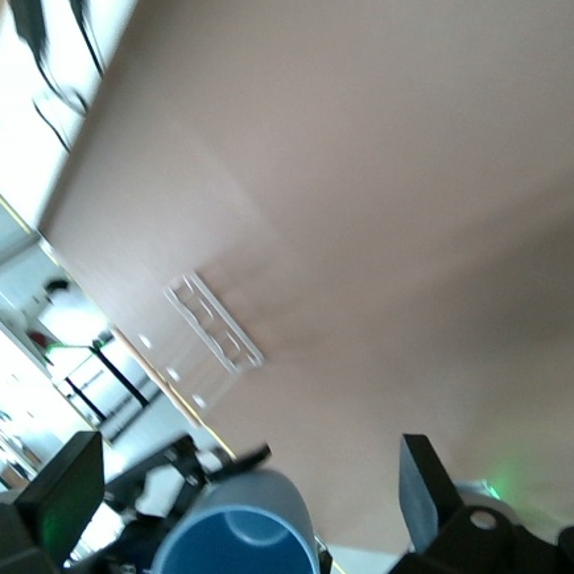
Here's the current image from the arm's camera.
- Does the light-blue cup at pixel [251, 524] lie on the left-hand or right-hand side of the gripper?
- Left
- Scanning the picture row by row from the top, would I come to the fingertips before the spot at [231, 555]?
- Yes
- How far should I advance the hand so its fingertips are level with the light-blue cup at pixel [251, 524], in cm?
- 14.6 cm
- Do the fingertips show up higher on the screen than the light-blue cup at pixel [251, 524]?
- Yes
